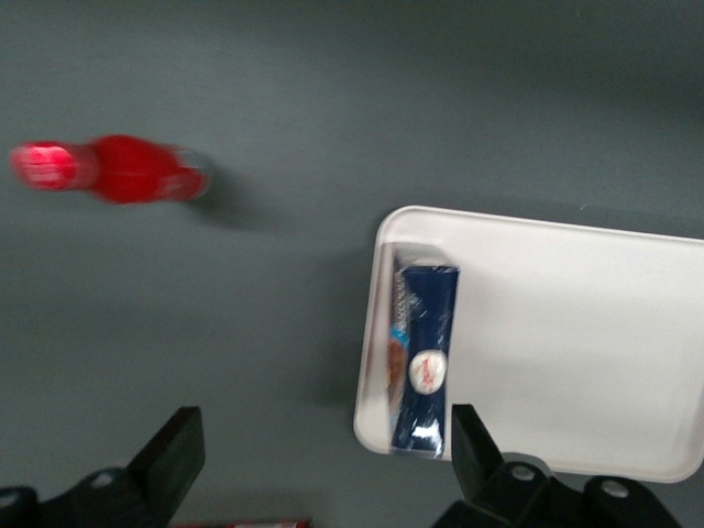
The tray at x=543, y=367 sits 340 millimeters from the gripper's fingertips.
